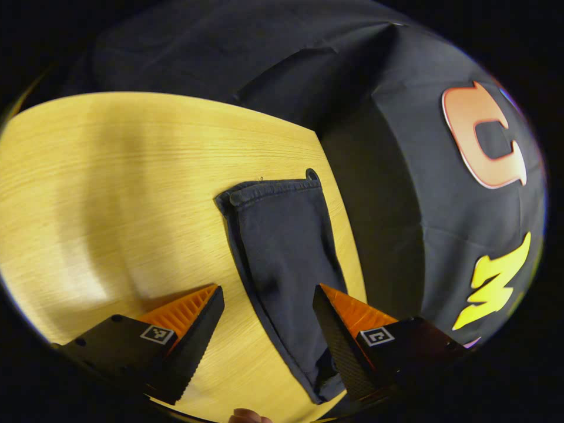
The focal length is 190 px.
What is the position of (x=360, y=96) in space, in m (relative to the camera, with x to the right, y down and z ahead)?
(0.189, -0.309, 0.337)

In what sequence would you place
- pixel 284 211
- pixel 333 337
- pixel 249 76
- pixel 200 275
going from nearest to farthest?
pixel 333 337 < pixel 200 275 < pixel 284 211 < pixel 249 76

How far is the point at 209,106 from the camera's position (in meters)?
0.188

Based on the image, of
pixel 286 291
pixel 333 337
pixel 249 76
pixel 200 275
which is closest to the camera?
pixel 333 337

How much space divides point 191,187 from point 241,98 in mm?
481

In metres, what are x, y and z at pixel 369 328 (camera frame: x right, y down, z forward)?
(0.048, 0.070, 0.074)

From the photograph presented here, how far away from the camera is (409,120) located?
0.290 metres

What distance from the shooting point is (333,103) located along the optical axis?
39.5 cm

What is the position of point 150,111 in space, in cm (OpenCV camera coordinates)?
(-12.3, -10.9, 12.1)

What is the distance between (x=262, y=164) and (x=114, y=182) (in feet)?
0.596

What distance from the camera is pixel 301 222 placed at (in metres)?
0.254

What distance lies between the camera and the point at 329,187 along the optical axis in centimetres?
42.5

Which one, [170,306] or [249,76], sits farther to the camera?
[249,76]

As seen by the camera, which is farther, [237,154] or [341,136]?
[341,136]

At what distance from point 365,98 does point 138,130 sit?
44.3 cm

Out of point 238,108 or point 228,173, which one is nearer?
point 228,173

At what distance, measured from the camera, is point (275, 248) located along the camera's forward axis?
0.205 metres

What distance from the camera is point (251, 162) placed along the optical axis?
22.4 cm

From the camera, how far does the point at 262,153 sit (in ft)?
0.815

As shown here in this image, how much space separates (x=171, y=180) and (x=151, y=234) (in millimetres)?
53

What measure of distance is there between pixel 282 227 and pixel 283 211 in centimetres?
2.4

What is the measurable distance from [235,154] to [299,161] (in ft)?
0.521

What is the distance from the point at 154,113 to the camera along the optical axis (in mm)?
125
